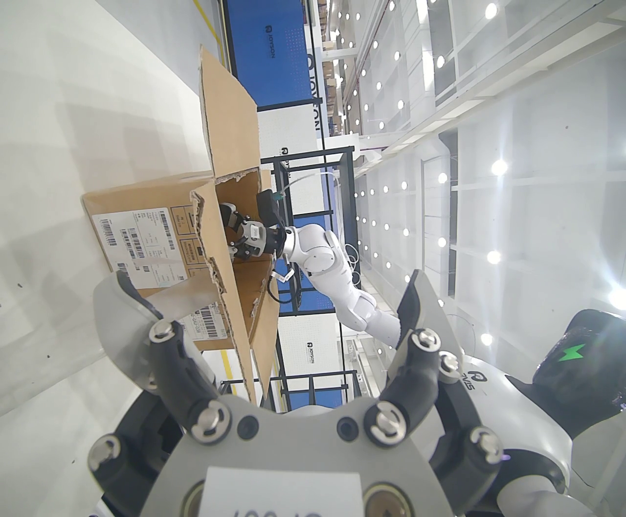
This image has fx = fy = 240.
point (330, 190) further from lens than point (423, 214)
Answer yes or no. no
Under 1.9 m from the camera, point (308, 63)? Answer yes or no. no
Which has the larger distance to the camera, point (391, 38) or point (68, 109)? point (391, 38)
